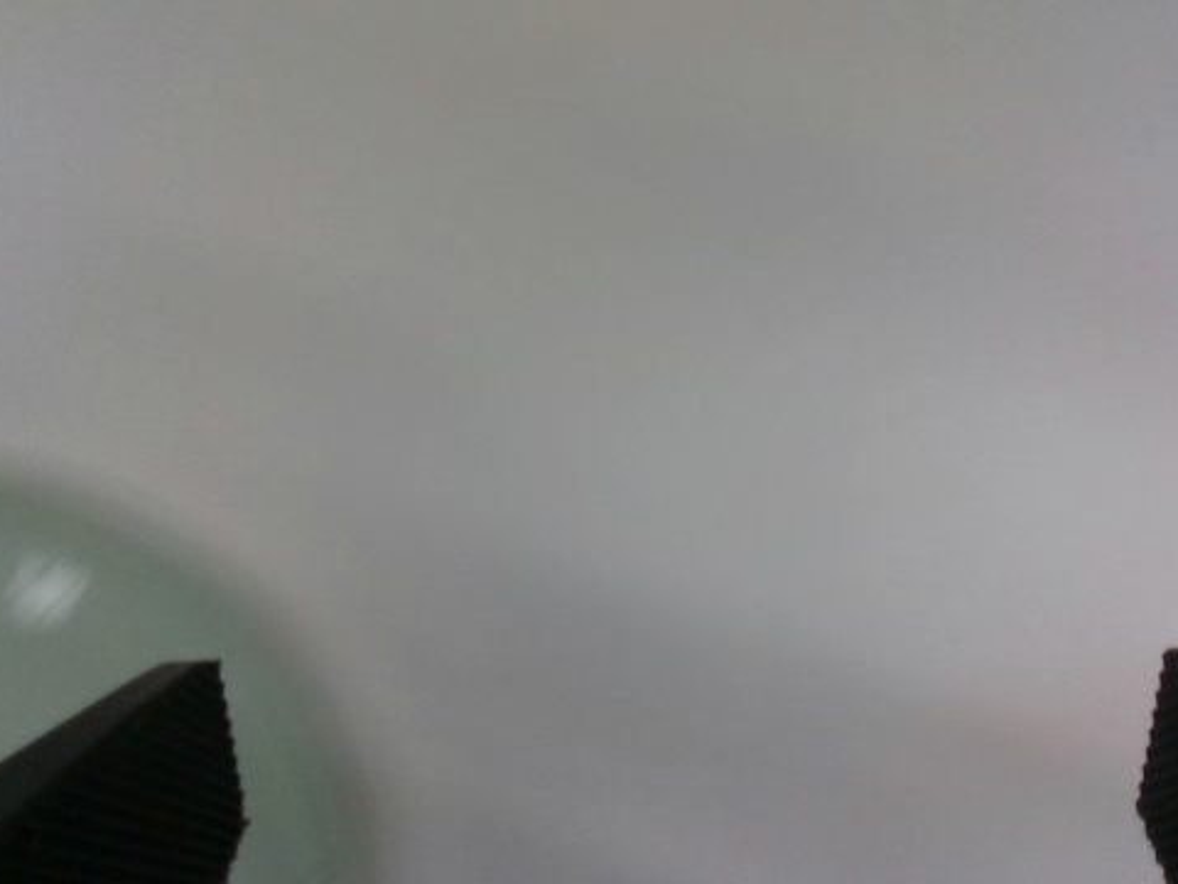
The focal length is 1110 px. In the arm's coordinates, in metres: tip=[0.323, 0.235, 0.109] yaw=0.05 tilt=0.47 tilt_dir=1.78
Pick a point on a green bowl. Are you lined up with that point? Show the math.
Green bowl: pixel (13, 651)
Going straight down, the gripper lands at: (726, 653)
Gap right in the image ≈ -0.146 m
Gap up in the image ≈ -0.001 m
Image right, in the arm's axes = (cos(yaw), sin(yaw)) = (cos(0.05), sin(0.05)) = (0.999, 0.050)
Image up, in the arm's axes = (-sin(yaw), cos(yaw)) = (-0.050, 0.999)
Move = gap right × image right + gap up × image up = -0.146 × (0.999, 0.050) + (-0.001) × (-0.050, 0.999) = (-0.146, -0.008) m
Goal = tip + move = (0.323, 0.235) + (-0.146, -0.008) = (0.177, 0.227) m
Distance to move = √((-0.146)² + (-0.008)²) = 0.146 m
Lined up (within 0.02 m)? 0.146 ≥ 0.02, so no
